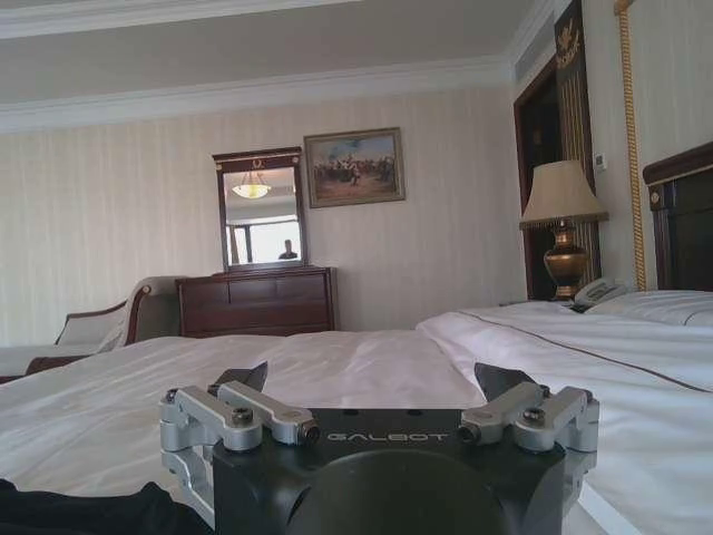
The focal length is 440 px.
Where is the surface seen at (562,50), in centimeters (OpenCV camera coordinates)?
(119.7, -125.9, 247.8)

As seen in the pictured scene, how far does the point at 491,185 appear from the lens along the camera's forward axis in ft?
11.269

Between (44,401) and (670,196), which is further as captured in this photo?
(670,196)

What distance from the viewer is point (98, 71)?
10.264ft

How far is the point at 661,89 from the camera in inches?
68.12

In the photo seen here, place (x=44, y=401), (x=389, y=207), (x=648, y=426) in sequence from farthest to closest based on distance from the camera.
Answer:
(x=389, y=207) → (x=44, y=401) → (x=648, y=426)

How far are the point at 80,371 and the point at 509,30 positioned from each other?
326.6 cm

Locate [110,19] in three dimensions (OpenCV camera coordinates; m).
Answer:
(-1.454, -1.514, 2.604)

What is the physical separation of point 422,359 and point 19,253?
3.901 metres

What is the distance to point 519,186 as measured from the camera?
337.8cm

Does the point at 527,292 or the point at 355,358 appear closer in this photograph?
the point at 355,358

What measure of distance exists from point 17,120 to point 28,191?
1.932 ft

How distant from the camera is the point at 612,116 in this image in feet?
6.790

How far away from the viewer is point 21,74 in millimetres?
3078

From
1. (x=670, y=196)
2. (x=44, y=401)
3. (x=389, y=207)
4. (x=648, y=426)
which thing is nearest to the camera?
(x=648, y=426)

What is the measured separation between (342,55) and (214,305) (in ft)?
6.700

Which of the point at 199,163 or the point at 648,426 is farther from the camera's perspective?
the point at 199,163

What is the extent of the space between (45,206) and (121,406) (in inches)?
140.40

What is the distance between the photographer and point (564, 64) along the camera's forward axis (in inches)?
97.03

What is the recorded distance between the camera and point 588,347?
673 mm

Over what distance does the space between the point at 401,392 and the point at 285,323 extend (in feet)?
7.684

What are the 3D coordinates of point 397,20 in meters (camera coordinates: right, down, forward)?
(0.290, -1.622, 2.814)

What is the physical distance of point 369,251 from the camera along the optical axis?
348.0 centimetres
